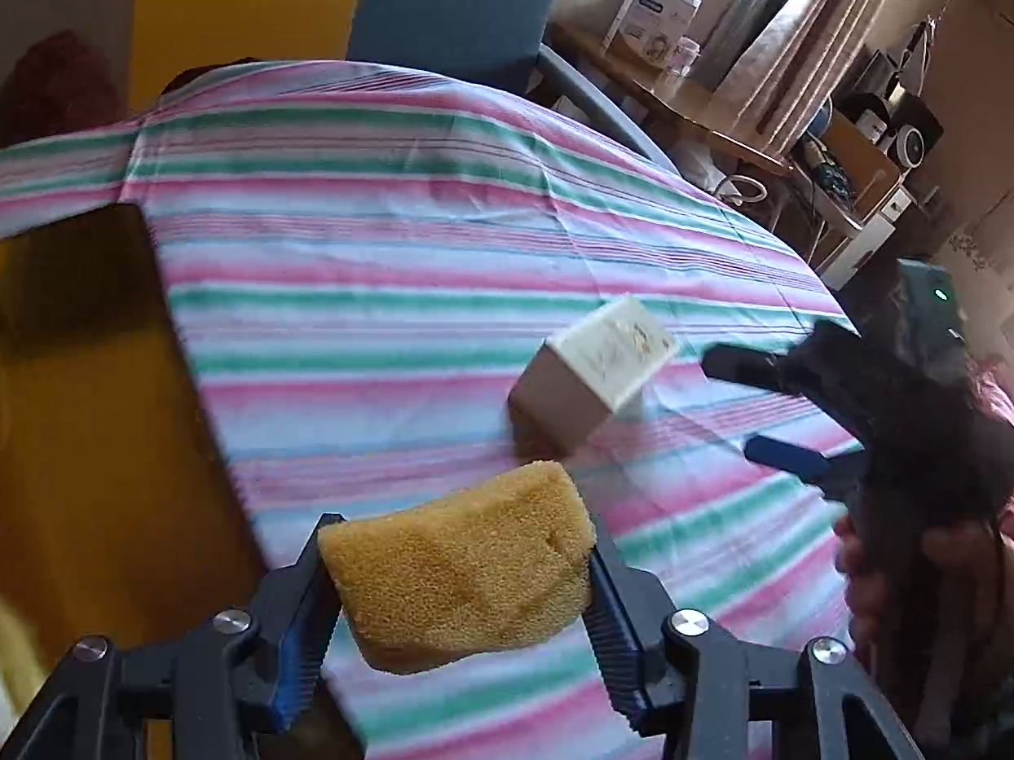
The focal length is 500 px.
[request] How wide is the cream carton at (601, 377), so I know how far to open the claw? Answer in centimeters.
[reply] 5.3
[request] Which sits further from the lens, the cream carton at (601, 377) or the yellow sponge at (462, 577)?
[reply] cream carton
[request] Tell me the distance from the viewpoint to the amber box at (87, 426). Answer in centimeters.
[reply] 19.5
